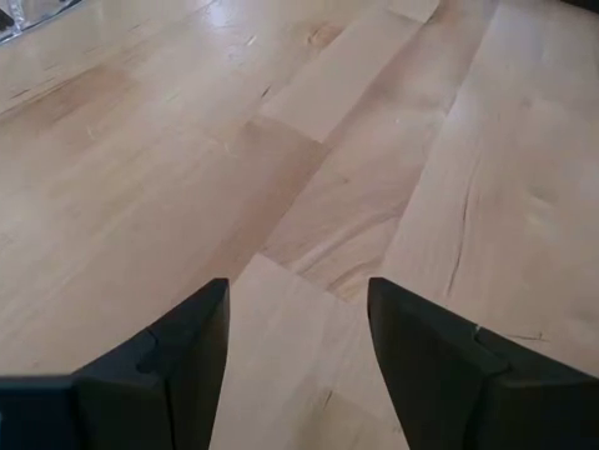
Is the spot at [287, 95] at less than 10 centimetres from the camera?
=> No.
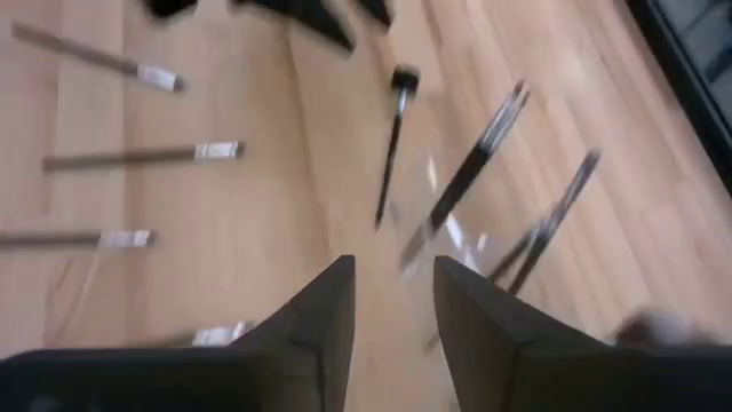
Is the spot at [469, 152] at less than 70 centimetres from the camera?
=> Yes.
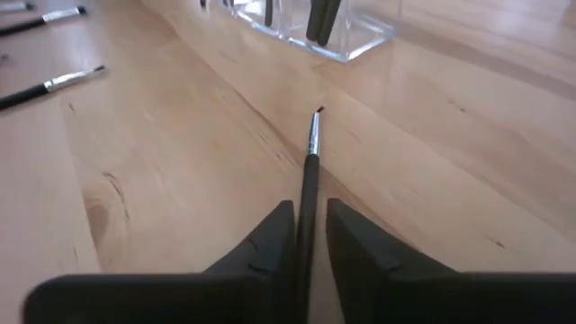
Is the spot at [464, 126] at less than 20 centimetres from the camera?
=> Yes.
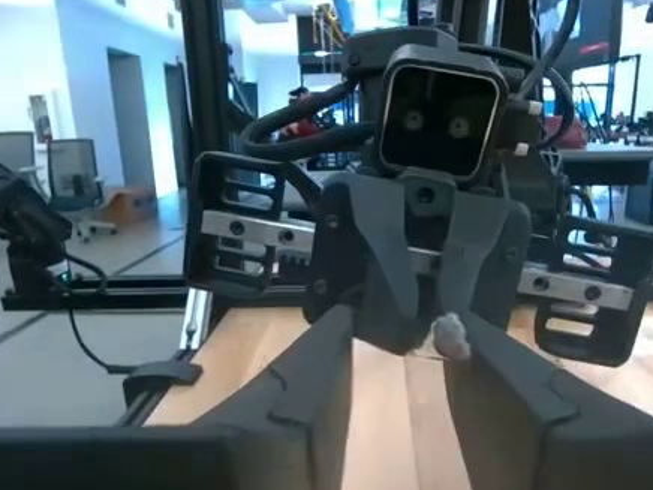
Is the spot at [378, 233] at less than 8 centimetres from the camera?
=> No.
